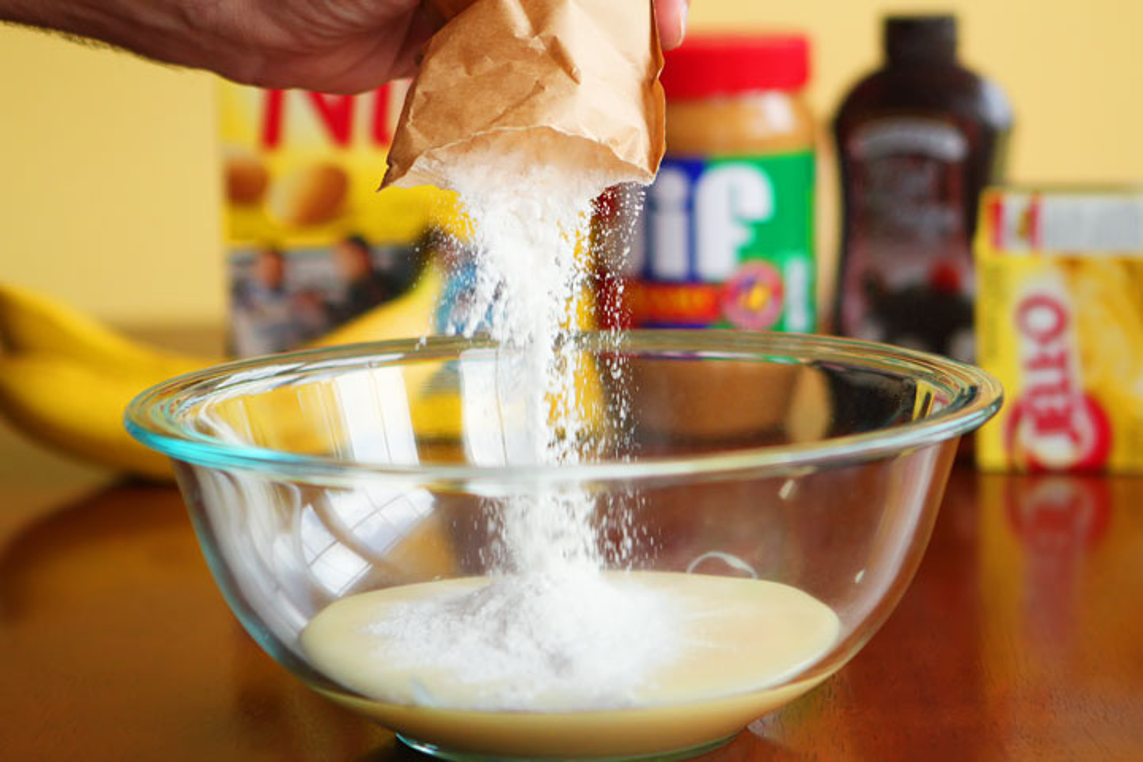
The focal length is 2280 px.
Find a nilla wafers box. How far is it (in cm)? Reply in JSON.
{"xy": [316, 213], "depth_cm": 101.6}
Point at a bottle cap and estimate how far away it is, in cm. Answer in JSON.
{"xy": [735, 65], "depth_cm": 95.4}
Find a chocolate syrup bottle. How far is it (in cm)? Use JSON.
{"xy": [916, 188], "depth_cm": 97.9}
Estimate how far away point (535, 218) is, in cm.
68.2
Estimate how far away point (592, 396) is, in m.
0.731
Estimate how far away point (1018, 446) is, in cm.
88.6
